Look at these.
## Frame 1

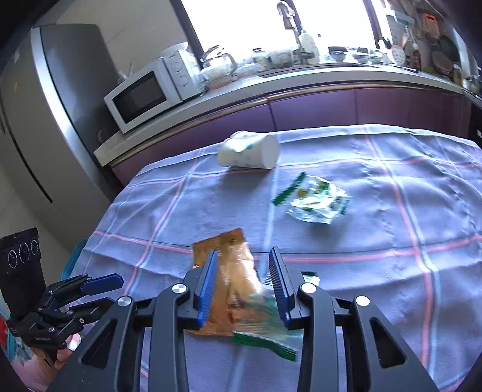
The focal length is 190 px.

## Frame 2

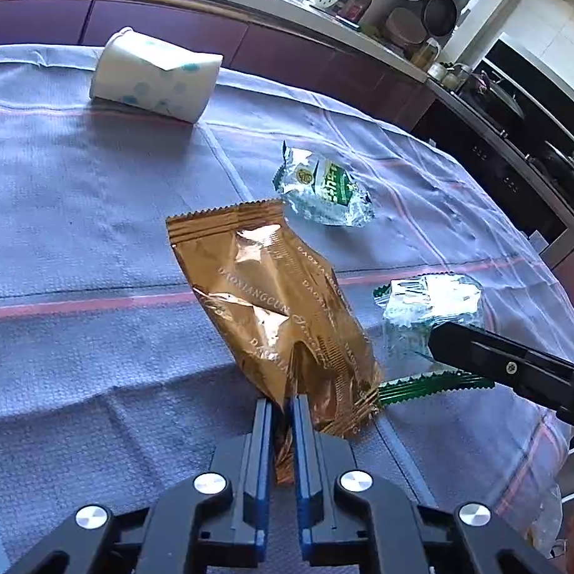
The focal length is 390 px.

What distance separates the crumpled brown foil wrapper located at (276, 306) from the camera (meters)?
Approximately 0.136 metres.
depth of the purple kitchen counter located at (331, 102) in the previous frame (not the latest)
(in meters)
Approximately 0.534 metres.
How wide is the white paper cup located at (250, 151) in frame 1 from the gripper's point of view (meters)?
Approximately 0.097 metres.
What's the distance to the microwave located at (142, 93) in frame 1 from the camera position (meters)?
Approximately 0.644 metres.
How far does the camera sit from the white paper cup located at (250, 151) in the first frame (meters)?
Approximately 0.257 metres.
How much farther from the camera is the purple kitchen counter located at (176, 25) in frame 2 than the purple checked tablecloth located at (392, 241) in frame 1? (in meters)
0.377 metres.
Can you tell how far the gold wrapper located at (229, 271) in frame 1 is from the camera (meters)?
Approximately 0.162 metres.
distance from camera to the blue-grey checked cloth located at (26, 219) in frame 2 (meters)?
Approximately 0.139 metres.
